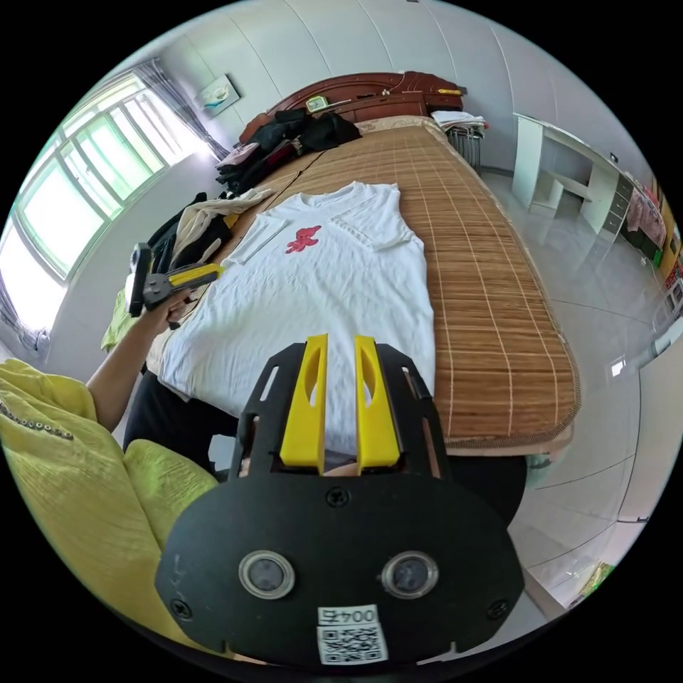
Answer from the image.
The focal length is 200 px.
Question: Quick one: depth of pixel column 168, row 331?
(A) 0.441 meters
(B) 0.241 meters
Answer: A

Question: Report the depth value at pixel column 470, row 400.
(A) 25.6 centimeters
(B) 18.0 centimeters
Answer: B

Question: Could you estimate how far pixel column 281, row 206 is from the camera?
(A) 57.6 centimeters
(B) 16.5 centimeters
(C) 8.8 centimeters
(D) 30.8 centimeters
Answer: A

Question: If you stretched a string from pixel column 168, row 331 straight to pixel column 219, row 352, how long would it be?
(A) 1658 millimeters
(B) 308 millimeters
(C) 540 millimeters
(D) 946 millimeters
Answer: B

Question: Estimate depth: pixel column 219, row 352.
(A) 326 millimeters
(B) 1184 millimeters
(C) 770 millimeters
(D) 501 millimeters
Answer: A

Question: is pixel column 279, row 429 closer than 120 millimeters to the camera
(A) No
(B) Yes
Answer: B

